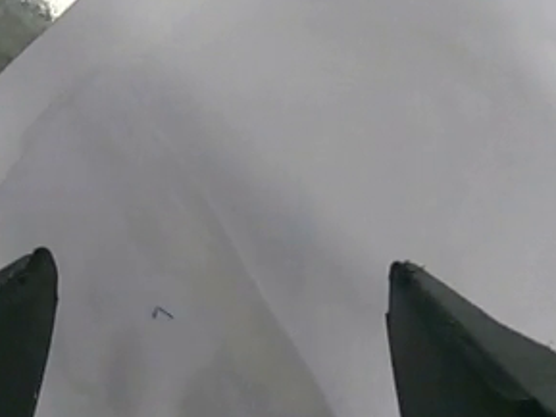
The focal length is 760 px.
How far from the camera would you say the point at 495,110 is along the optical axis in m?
0.222

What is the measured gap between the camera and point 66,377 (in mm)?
201

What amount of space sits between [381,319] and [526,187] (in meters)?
0.059

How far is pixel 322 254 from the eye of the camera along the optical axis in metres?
0.215

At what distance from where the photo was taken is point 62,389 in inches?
7.94

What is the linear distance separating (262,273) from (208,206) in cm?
2.5

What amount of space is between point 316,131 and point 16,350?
0.358 ft

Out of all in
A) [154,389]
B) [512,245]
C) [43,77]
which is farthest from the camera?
[512,245]

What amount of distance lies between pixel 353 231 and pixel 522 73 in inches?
2.70

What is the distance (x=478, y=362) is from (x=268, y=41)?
0.416 ft

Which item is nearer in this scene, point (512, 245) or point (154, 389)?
point (154, 389)

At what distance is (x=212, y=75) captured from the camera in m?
0.198

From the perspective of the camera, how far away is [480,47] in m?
0.217

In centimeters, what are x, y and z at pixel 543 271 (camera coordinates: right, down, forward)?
(8.2, 1.9, 23.5)

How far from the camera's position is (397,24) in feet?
0.688

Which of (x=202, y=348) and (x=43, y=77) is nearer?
(x=43, y=77)

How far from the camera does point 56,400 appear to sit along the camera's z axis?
202 mm

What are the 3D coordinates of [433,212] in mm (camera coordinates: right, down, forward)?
(45, 1, 222)

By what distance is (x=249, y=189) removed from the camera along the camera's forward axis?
8.11 inches

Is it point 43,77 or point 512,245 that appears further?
point 512,245

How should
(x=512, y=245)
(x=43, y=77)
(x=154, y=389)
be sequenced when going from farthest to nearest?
(x=512, y=245)
(x=154, y=389)
(x=43, y=77)

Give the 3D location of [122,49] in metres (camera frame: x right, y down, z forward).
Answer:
(-0.040, -0.041, 0.191)

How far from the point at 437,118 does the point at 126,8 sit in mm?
93
